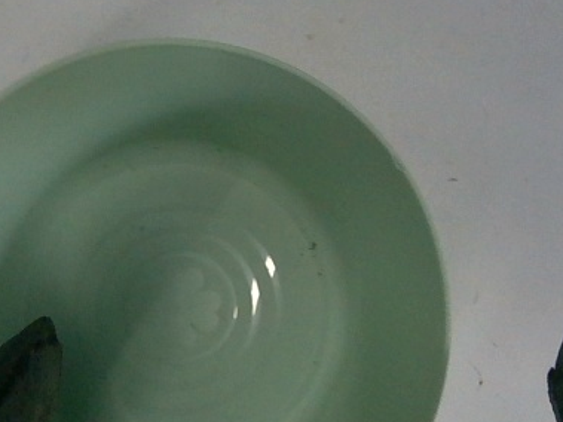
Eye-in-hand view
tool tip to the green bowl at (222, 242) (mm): 69
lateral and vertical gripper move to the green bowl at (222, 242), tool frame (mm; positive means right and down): -20, 22
